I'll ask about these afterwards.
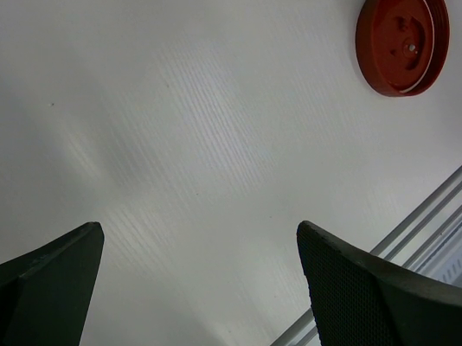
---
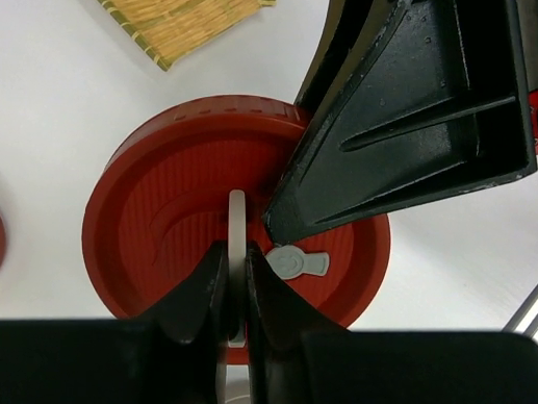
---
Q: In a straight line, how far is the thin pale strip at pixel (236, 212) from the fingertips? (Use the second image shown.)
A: 0.8 inches
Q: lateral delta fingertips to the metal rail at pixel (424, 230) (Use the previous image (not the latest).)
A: 11.2 inches to the right
